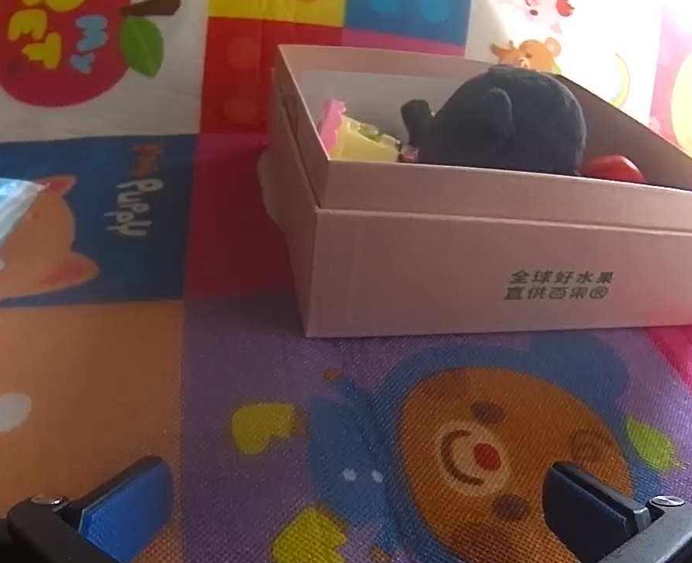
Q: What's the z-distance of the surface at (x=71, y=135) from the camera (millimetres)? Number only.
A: 366
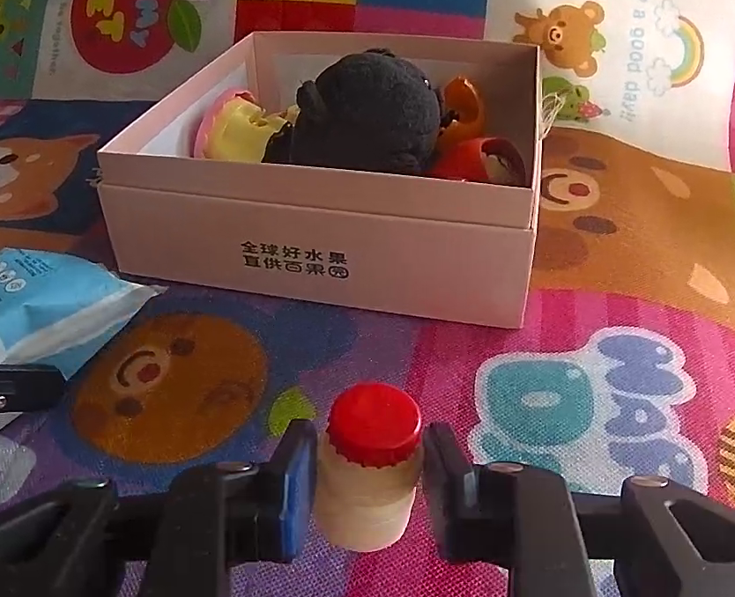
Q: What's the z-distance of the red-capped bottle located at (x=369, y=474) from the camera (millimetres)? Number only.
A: 124
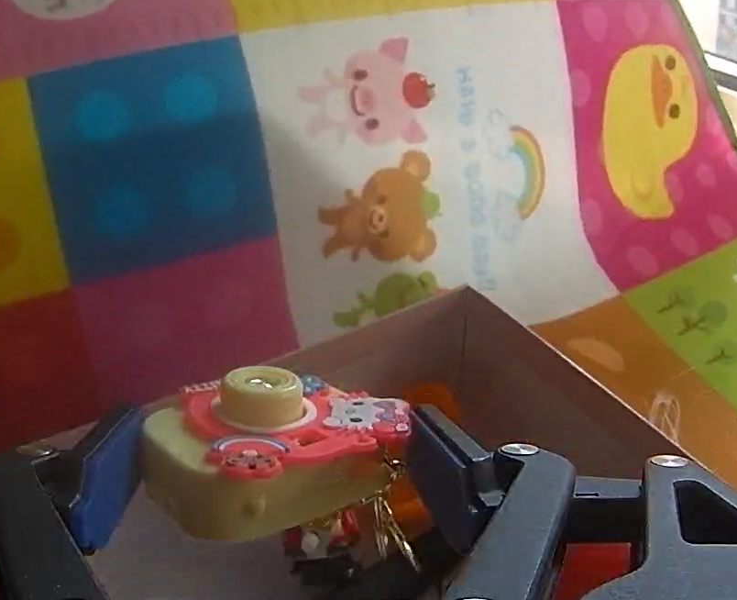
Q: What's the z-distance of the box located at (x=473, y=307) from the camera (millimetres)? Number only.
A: 267
